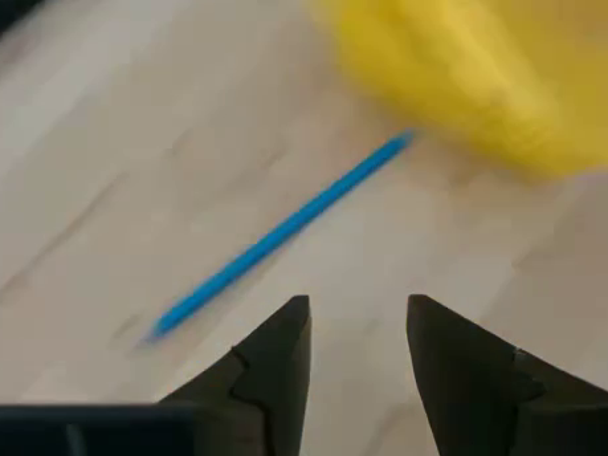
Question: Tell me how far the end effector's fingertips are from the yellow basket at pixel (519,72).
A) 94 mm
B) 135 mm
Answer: B) 135 mm

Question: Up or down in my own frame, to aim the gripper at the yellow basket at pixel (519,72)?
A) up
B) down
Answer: A) up

